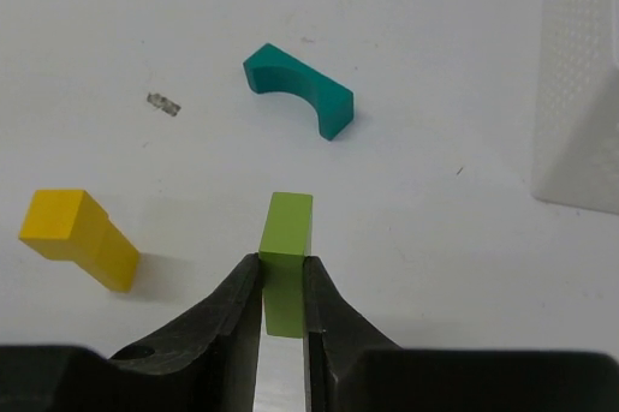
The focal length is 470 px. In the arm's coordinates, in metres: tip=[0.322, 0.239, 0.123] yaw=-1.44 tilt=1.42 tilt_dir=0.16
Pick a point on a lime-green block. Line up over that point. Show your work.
Lime-green block: pixel (285, 244)
Going straight down, the gripper lands at: (281, 268)
Gap right in the picture ~ 0.003 m
Gap up in the picture ~ 0.001 m
Picture right, in the arm's axes = (cos(yaw), sin(yaw)) = (cos(-1.44), sin(-1.44)) = (0.130, -0.991)
Picture up, in the arm's axes = (-sin(yaw), cos(yaw)) = (0.991, 0.130)
Move = gap right * picture right + gap up * picture up = 0.003 * (0.130, -0.991) + 0.001 * (0.991, 0.130) = (0.001, -0.003) m
Target = tip + move = (0.322, 0.239) + (0.001, -0.003) = (0.323, 0.236) m
Distance to move = sqrt(0.001**2 + (-0.003)**2) = 0.003 m
Lined up to begin with (within 0.02 m)? 0.003 < 0.02, so yes
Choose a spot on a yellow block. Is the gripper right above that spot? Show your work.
Yellow block: pixel (66, 226)
Going straight down, the gripper lands at: (281, 268)
Gap right in the picture ~ -0.101 m
Gap up in the picture ~ 0.036 m
Picture right, in the arm's axes = (cos(yaw), sin(yaw)) = (cos(-1.44), sin(-1.44)) = (0.130, -0.991)
Picture up, in the arm's axes = (-sin(yaw), cos(yaw)) = (0.991, 0.130)
Move = gap right * picture right + gap up * picture up = -0.101 * (0.130, -0.991) + 0.036 * (0.991, 0.130) = (0.023, 0.105) m
Target = tip + move = (0.322, 0.239) + (0.023, 0.105) = (0.345, 0.344) m
Distance to move = sqrt(0.023**2 + 0.105**2) = 0.107 m
Lined up (within 0.02 m)? 0.107 >= 0.02, so no
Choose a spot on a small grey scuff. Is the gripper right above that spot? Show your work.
Small grey scuff: pixel (158, 100)
Going straight down, the gripper lands at: (281, 268)
Gap right in the picture ~ -0.113 m
Gap up in the picture ~ 0.176 m
Picture right, in the arm's axes = (cos(yaw), sin(yaw)) = (cos(-1.44), sin(-1.44)) = (0.130, -0.991)
Picture up, in the arm's axes = (-sin(yaw), cos(yaw)) = (0.991, 0.130)
Move = gap right * picture right + gap up * picture up = -0.113 * (0.130, -0.991) + 0.176 * (0.991, 0.130) = (0.160, 0.135) m
Target = tip + move = (0.322, 0.239) + (0.160, 0.135) = (0.482, 0.374) m
Distance to move = sqrt(0.160**2 + 0.135**2) = 0.209 m
Lined up (within 0.02 m)? 0.209 >= 0.02, so no
